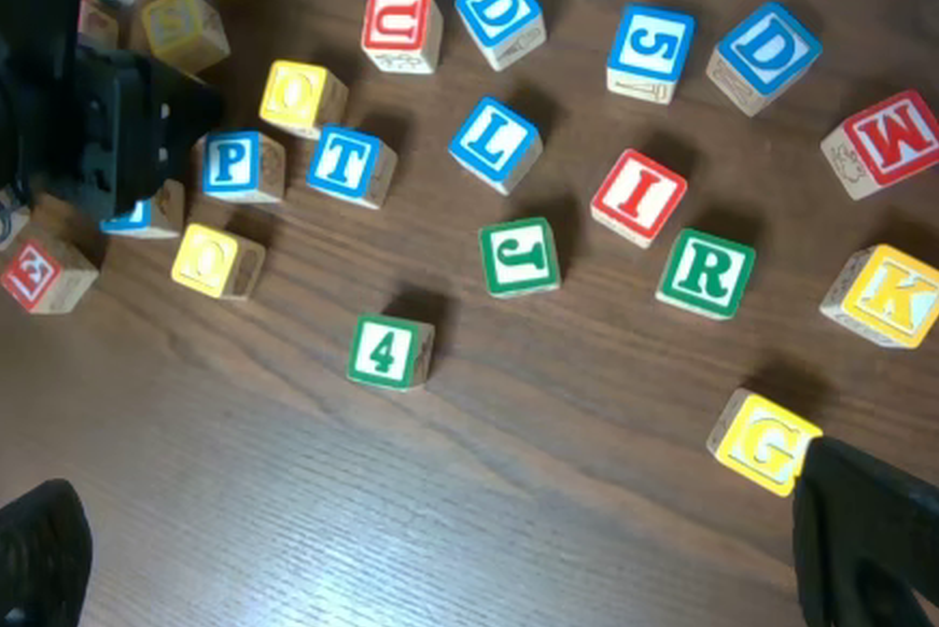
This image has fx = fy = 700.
As seen from the wrist camera, should the yellow-faced cube at column 304, row 91 be pushed left or right so that it lines up with the gripper?
Right.
To reach the red-edged block at column 638, row 197, does the yellow-faced cube at column 304, row 91 need to go left or right, judging by the image?
Right.
Compared to the red-edged block at column 638, row 197, is the yellow letter block at column 218, row 263 more to the left or to the right in this photo?
Left.
To line up with the yellow cube at column 759, row 438, should the gripper slide right or left?
Right.
